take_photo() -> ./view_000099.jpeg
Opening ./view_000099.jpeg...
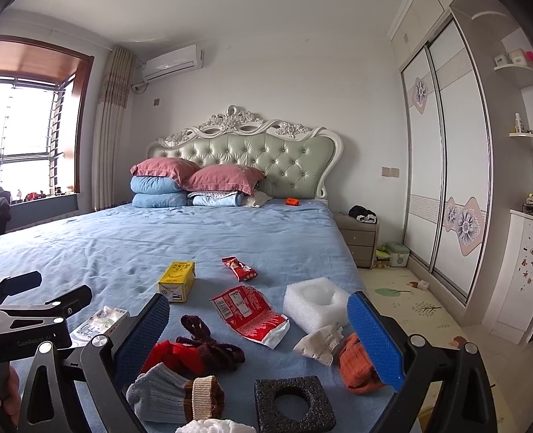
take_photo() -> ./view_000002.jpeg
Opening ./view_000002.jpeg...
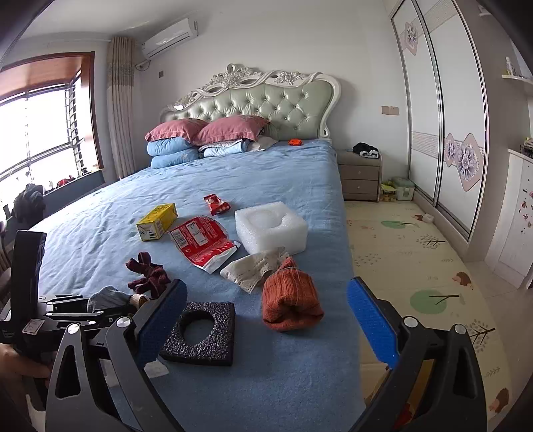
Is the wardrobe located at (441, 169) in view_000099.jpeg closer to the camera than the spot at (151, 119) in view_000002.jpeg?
yes
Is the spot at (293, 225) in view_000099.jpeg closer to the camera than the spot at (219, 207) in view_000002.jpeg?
no
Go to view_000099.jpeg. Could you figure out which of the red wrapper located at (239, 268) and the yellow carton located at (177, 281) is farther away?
the red wrapper
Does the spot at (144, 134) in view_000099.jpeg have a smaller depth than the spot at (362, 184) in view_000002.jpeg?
no
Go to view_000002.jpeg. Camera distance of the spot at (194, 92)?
approximately 1.927 metres
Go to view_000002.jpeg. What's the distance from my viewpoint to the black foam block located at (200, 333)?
approximately 0.175 metres
